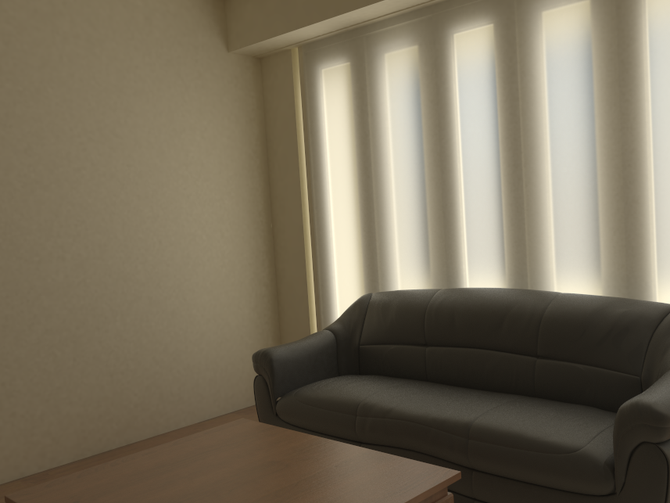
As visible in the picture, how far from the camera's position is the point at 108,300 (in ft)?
14.4

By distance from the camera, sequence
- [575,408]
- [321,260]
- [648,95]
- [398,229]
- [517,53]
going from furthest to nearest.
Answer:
[321,260]
[398,229]
[517,53]
[648,95]
[575,408]

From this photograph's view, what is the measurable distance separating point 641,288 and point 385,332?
4.63 feet

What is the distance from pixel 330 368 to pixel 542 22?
2.27 meters

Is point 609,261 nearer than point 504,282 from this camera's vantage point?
Yes

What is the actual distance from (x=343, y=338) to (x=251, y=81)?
7.08ft

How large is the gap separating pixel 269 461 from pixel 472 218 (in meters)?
2.06

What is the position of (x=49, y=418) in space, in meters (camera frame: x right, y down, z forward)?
(-1.68, 0.98, 4.11)

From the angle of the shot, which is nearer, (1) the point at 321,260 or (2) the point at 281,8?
(2) the point at 281,8

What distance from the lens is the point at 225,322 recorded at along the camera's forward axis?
5.02 metres

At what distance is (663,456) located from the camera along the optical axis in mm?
2403

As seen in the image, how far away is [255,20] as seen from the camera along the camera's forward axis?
15.8ft

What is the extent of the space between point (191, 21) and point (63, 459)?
9.78ft

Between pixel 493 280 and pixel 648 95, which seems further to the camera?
pixel 493 280

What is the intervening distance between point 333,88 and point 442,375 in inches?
84.0

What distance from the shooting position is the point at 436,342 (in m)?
3.79

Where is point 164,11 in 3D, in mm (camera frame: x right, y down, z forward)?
(-1142, -1609, 4696)

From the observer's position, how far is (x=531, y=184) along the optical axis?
12.4ft

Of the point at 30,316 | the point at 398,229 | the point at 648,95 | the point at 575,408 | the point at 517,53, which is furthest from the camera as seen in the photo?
the point at 398,229

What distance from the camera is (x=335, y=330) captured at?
14.0ft

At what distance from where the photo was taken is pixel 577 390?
3.20 metres

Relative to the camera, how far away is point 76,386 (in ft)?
13.9

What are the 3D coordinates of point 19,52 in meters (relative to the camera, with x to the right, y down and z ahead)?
(-1.80, -1.14, 4.01)
